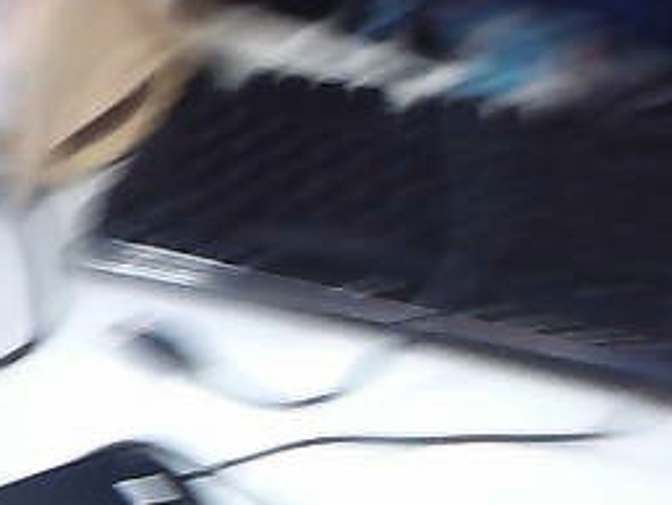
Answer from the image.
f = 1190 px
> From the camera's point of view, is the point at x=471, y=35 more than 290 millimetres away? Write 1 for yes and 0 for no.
1
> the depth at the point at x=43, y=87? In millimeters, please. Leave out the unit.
532
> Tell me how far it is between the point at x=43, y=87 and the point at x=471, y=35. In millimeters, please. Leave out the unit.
210
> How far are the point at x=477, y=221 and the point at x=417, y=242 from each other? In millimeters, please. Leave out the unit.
27
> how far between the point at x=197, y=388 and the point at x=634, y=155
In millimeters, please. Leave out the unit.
207
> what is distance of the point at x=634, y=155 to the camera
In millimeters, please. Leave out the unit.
508
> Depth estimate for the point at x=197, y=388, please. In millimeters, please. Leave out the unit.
478
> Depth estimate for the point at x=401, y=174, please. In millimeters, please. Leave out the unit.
510
